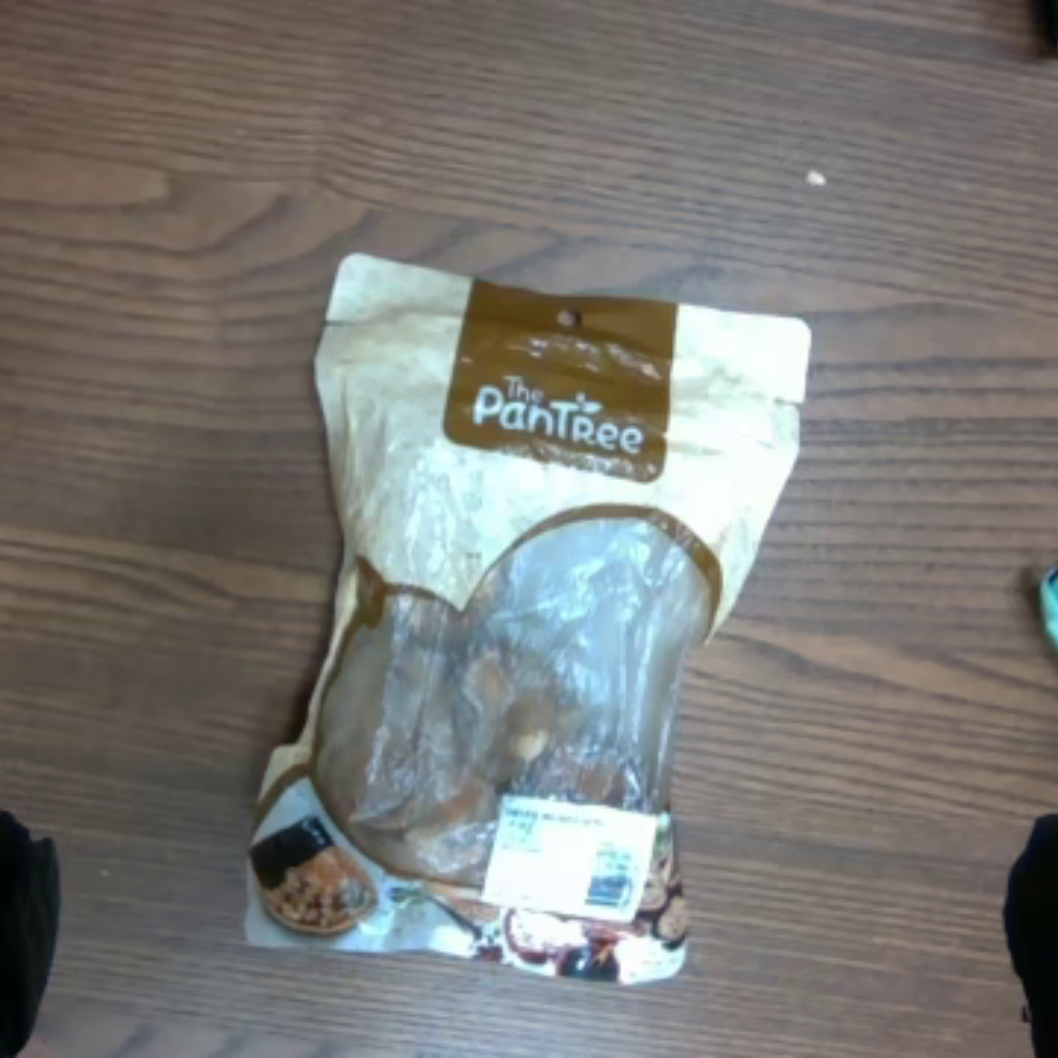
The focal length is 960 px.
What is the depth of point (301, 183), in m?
0.321
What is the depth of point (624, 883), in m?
0.298
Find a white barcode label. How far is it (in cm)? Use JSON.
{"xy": [571, 853], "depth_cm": 29.5}
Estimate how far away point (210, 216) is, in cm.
31.9
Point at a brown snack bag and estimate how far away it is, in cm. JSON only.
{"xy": [565, 427], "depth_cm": 29.7}
